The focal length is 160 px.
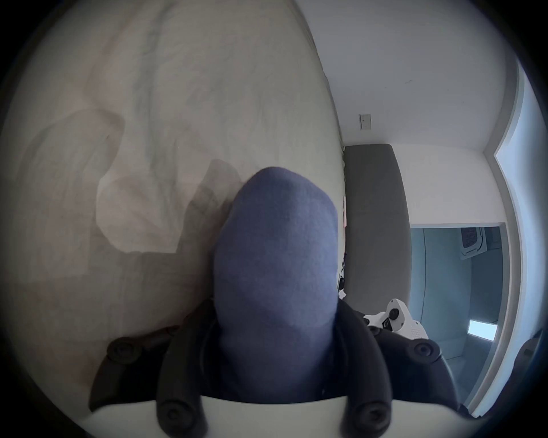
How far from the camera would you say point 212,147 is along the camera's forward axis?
0.072 m

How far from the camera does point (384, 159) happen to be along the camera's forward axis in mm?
1158

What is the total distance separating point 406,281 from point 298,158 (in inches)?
45.47

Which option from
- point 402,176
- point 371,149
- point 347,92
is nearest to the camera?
point 347,92

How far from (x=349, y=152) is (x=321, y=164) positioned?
1307 mm

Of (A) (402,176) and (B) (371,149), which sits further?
(B) (371,149)

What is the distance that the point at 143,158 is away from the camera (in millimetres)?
42

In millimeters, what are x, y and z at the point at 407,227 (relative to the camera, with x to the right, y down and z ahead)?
(959, 56, 908)

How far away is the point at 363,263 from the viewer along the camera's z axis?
3.196 ft

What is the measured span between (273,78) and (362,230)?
1153mm

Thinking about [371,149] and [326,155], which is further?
[371,149]

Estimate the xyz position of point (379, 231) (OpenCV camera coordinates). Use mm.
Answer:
(748, 88, 998)

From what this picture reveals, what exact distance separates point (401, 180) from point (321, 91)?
1072mm

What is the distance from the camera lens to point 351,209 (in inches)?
45.35

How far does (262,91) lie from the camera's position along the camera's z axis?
109 mm

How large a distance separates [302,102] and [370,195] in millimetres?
1153

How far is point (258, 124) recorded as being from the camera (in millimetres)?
105

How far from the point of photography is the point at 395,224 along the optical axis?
95.5 centimetres

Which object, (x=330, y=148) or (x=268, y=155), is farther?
(x=330, y=148)

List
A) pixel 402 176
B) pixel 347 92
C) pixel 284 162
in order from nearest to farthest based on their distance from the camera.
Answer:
pixel 284 162 < pixel 347 92 < pixel 402 176

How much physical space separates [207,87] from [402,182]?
1.466 meters

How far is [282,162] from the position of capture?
5.65 inches

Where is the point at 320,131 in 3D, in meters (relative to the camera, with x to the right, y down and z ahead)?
(0.108, -0.205, 0.332)
